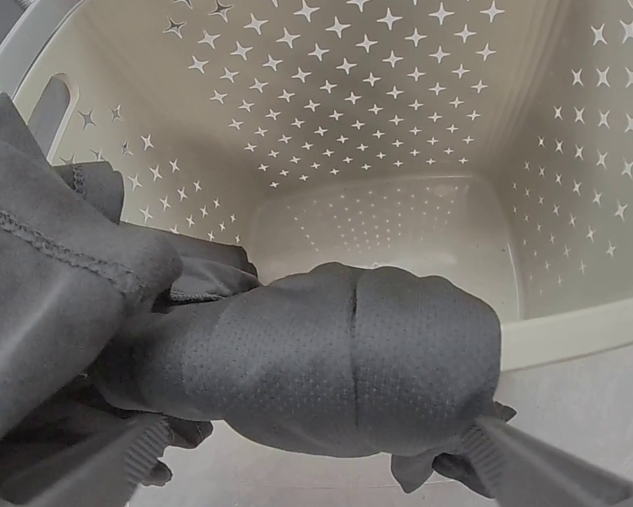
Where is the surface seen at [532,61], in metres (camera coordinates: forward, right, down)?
(0.233, 0.182, -0.159)

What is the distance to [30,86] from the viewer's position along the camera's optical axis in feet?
0.517

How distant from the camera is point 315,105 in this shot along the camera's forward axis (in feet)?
1.021

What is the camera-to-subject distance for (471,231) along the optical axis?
39.4 cm

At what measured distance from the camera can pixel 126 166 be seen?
246mm

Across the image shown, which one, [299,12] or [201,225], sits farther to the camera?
[201,225]

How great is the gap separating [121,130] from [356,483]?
41.1 cm

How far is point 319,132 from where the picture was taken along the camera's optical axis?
351 millimetres

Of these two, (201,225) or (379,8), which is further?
(201,225)

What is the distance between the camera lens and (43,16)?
0.508 feet

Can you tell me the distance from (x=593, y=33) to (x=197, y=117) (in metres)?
0.331

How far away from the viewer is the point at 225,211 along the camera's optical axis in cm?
38.7

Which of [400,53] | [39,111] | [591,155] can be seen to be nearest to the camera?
[39,111]

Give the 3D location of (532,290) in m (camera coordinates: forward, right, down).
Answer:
(0.333, 0.233, 0.041)

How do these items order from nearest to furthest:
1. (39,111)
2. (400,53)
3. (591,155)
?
(39,111)
(591,155)
(400,53)

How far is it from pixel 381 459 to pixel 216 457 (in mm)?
197

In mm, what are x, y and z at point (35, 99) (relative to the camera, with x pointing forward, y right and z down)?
(163, -176, -95)

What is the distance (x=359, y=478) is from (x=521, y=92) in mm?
421

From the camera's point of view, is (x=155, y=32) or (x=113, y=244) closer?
(x=113, y=244)

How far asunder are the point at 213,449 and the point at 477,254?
397mm

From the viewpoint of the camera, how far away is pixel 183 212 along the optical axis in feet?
1.035

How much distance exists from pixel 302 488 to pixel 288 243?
29.6 centimetres

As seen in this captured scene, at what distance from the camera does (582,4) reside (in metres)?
0.158
